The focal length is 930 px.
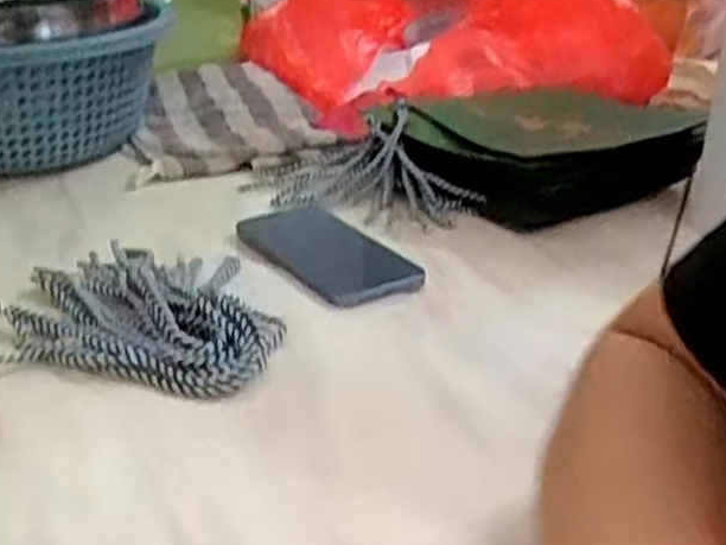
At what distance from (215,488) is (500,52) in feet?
2.239

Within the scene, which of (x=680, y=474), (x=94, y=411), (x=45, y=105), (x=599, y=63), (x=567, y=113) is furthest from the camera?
(x=599, y=63)

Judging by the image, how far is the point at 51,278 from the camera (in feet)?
1.849

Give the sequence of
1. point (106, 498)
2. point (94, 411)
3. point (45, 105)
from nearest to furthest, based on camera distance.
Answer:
point (106, 498) < point (94, 411) < point (45, 105)

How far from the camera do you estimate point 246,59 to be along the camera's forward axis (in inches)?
39.26

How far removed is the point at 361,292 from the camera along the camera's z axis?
58.3 cm

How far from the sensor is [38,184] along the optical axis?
771 millimetres

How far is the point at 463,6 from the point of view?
1.074 meters

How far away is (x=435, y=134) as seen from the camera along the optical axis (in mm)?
758

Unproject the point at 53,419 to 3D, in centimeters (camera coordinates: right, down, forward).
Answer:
(-15.3, 7.3, 45.5)

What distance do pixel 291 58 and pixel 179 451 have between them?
628mm

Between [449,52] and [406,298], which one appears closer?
[406,298]

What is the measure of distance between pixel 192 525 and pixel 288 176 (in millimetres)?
421

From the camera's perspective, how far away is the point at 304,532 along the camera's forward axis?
0.393 metres

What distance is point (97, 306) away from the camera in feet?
1.772

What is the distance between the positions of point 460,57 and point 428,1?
6.03 inches

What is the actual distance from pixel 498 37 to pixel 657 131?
0.304m

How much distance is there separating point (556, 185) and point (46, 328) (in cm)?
39.1

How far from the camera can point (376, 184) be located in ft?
2.427

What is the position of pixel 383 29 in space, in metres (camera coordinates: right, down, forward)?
(0.023, -0.273, 1.037)

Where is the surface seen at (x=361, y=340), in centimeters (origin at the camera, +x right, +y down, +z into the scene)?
(-0.1, 4.0, 54.7)

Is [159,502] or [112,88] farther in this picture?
[112,88]

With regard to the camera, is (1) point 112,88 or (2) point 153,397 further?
(1) point 112,88
